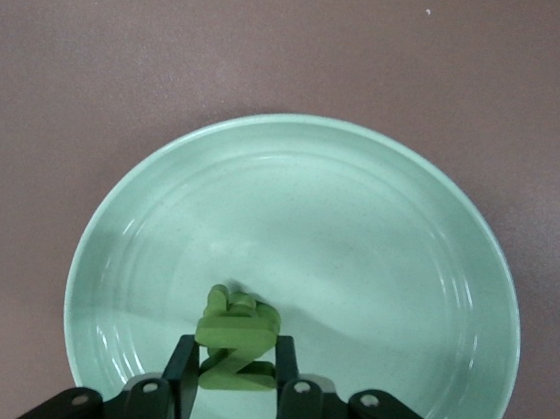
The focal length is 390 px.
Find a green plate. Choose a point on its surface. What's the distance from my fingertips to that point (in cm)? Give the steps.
Where the fingertips would meet: pixel (235, 371), depth ≈ 16.4 cm
Green plate: pixel (310, 213), depth ≈ 18.1 cm
Ahead = object depth - fingertip depth = 18.1 - 16.4 = 1.7 cm
Right of the fingertips ≈ 3.4 cm
Down from the fingertips ≈ -6.8 cm
Distance = √(ahead² + right² + down²) = √(1.7² + 3.4² + (-6.8)²) = 7.8 cm
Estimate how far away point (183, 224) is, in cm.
18.7
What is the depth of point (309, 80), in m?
0.17
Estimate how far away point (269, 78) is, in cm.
17.6
